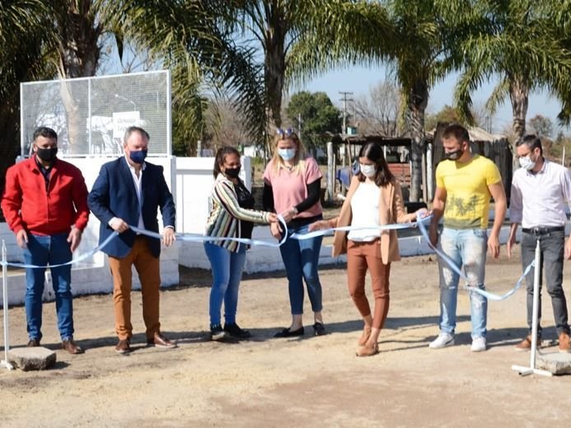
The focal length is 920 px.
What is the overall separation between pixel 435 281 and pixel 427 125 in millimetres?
46936

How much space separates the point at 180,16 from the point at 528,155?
7982mm

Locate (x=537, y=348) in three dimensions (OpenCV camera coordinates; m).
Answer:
(2.14, 1.14, 7.80)

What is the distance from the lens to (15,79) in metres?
17.5

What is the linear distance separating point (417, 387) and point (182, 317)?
149 inches

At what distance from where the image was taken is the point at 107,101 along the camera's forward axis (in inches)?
509

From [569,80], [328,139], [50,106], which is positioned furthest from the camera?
[328,139]

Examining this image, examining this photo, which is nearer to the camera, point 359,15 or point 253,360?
point 253,360

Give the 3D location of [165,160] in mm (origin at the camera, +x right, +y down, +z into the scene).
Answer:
(-1615, -722, 12402)

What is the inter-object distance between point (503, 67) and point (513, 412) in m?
18.0

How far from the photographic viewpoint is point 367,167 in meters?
7.75

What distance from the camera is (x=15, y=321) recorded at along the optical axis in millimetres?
9512

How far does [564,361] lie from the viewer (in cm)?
686

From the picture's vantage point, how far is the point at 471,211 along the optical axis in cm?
760

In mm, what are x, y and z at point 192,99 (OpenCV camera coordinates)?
(-1382, -1699, 13698)

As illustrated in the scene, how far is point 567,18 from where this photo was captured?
75.3ft

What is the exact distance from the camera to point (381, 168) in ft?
25.6

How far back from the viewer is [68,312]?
7.90 meters

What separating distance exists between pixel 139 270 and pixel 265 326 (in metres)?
1.69

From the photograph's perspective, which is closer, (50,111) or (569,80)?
(50,111)

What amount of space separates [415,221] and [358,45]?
8.55 meters

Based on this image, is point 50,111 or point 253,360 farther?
point 50,111

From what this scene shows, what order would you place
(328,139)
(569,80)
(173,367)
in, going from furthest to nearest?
(328,139)
(569,80)
(173,367)
